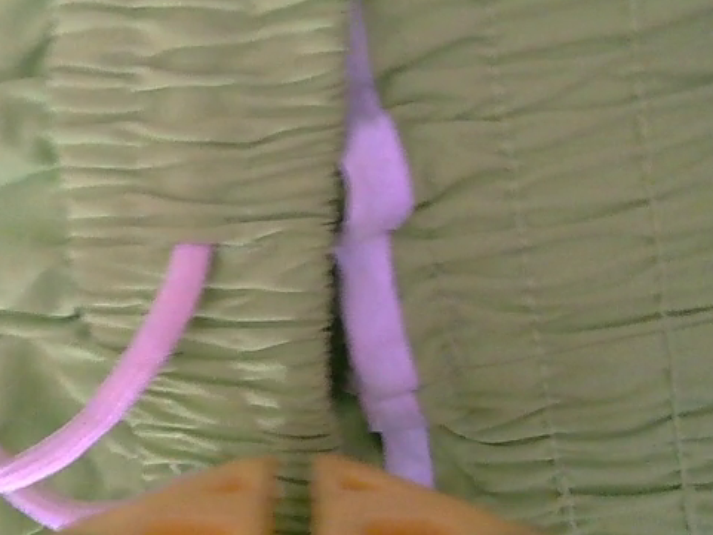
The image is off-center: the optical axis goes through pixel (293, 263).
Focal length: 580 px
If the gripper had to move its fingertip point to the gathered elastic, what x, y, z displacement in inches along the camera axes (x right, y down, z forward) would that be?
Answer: [-0.7, -2.6, -0.2]
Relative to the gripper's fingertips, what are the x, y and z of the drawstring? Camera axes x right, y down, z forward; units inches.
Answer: [-0.9, -0.8, -0.2]
